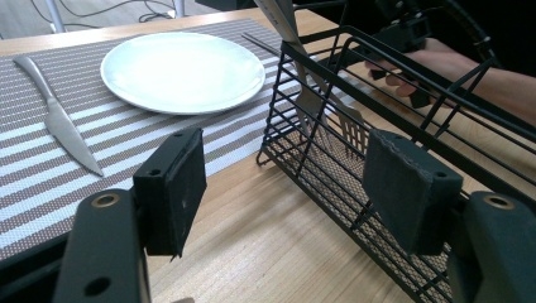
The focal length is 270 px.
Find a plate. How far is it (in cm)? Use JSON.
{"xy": [177, 72], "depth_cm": 36.1}
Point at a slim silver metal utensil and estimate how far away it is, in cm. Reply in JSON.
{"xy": [60, 126], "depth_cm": 26.3}
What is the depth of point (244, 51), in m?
0.41
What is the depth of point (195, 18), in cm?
50.8
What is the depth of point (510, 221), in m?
0.06
